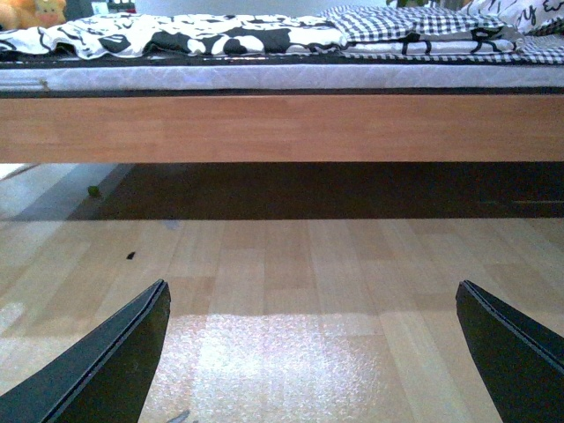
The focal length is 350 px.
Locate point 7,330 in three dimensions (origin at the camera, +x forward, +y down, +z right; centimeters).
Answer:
(78.0, 25.8, -61.7)

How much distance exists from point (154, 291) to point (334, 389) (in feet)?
2.132

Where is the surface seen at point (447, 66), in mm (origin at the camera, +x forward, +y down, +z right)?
(824, -352, 390)

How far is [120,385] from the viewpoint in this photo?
0.076m

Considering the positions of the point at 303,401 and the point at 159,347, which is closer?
the point at 159,347

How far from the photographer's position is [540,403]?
7.3cm

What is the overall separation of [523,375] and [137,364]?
88 mm

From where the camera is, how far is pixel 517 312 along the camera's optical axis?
0.278ft

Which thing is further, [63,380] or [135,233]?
[135,233]

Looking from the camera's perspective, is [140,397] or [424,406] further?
[424,406]

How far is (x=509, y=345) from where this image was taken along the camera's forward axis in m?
0.081

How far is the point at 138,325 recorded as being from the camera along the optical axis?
83 mm

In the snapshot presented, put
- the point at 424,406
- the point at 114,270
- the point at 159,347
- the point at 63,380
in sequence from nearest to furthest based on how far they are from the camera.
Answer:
the point at 63,380
the point at 159,347
the point at 424,406
the point at 114,270

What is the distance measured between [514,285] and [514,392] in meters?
1.003

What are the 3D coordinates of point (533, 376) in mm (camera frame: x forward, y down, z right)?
(75, 35, 54)

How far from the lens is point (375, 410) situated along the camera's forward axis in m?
0.611

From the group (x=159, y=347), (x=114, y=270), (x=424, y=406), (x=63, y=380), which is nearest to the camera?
(x=63, y=380)

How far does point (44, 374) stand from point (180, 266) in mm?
946

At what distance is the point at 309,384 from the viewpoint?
2.171ft

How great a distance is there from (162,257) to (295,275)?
387mm

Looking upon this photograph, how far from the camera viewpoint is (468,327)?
96 mm

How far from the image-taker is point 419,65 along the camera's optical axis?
0.823 meters
